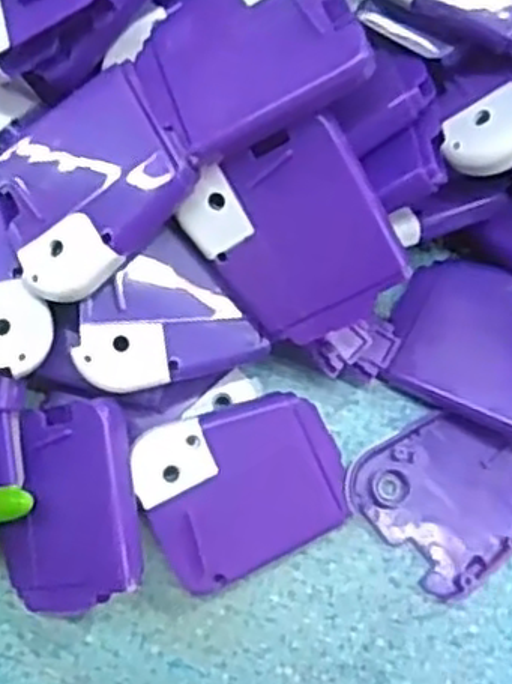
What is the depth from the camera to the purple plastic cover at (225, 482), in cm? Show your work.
Edge pixels: (149, 528), (332, 437)
Physical size parallel to the image plane ≈ 6.4 cm
Apparent size = √((332 − 149)² + (528 − 437)²) = 204 px
Focal length ≈ 930 px
Depth = focal length × physical size / apparent size = 930 × 6.4 / 204 = 29.2 cm
